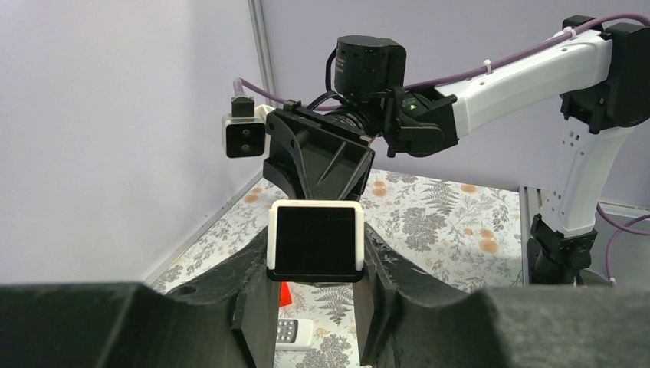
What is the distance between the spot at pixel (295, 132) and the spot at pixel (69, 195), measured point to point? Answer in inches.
They're about 18.9 inches apart.

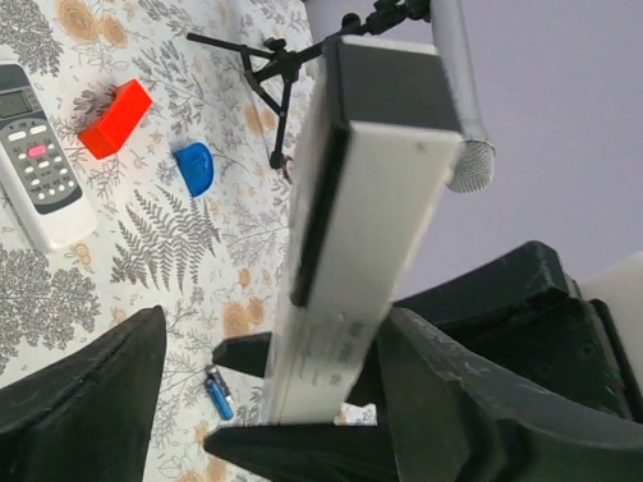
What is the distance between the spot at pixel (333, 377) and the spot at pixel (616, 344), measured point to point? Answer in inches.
They're about 3.8 inches apart.

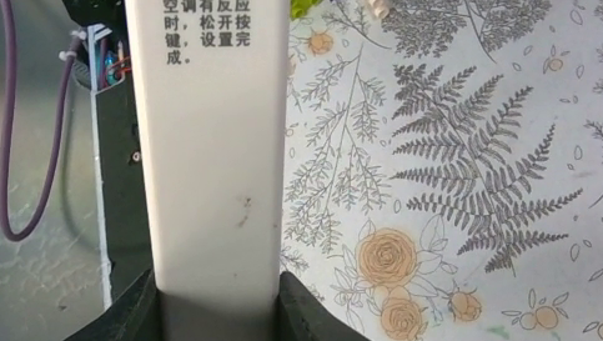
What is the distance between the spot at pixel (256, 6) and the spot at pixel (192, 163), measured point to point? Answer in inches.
They're about 1.2 inches apart.

